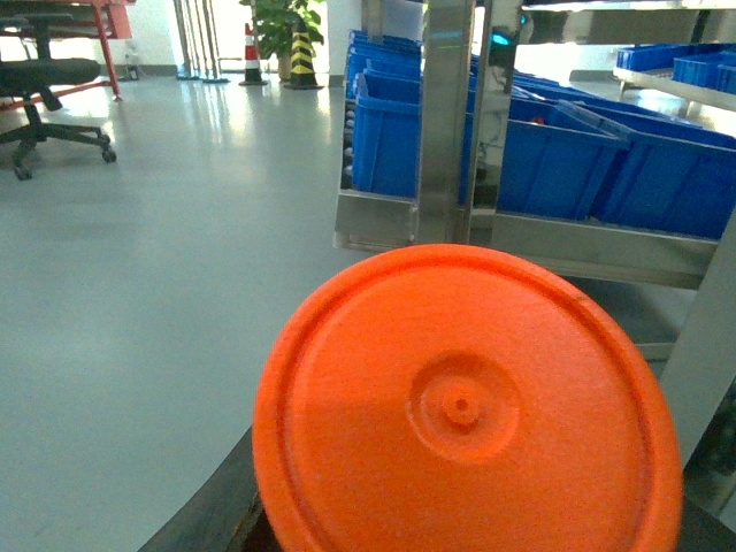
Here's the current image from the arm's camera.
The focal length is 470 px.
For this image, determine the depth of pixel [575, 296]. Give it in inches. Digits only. 2.7
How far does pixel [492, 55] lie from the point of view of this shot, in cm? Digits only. 59.4
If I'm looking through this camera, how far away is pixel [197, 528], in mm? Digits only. 63
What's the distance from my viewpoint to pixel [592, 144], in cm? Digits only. 80.4
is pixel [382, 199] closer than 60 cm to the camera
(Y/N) N
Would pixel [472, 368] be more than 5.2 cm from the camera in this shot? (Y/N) Y
